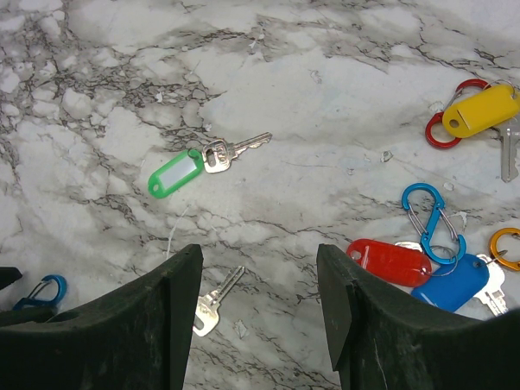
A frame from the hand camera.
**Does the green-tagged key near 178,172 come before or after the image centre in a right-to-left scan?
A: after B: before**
A

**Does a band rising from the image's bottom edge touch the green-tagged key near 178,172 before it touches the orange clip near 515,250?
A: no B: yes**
A

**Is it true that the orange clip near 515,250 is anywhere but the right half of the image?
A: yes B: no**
B

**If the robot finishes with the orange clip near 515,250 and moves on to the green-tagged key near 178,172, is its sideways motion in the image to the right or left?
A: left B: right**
A

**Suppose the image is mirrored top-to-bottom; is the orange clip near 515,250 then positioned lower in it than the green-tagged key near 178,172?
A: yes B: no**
B

